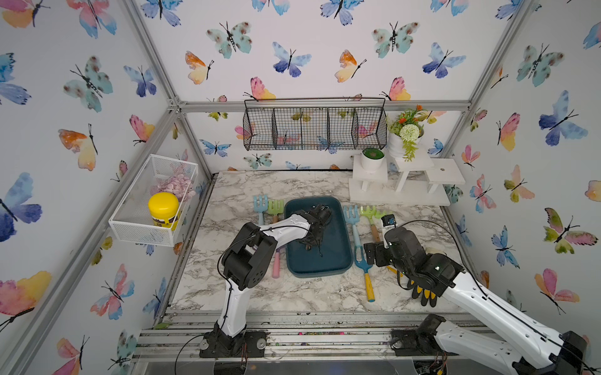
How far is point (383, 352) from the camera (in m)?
0.742
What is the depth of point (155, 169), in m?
0.791
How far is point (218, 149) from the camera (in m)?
1.157
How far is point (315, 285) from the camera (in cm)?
88.0
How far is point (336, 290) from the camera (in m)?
0.867
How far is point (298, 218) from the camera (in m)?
0.694
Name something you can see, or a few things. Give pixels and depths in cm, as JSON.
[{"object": "purple fork pink handle", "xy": [275, 264], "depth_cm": 91.2}, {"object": "small white pot", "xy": [372, 159], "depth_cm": 96.3}, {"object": "yellow lidded jar", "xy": [164, 206], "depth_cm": 63.8}, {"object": "white tiered plant stand", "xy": [418, 180], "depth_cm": 122.1}, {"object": "white pot with flowers", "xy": [406, 128], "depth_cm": 83.6}, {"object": "pink flower bunch", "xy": [181, 186], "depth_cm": 70.5}]
